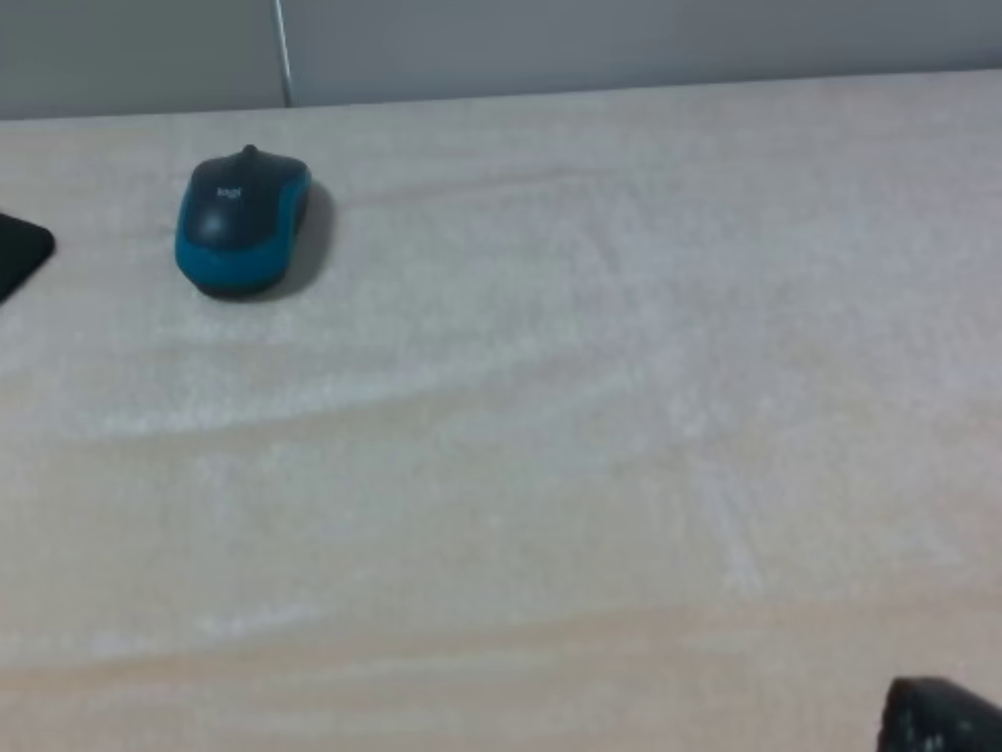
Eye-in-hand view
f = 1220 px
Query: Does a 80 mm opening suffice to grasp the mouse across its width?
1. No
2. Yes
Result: 2.
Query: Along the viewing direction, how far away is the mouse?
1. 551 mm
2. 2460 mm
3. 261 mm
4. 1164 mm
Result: 1.
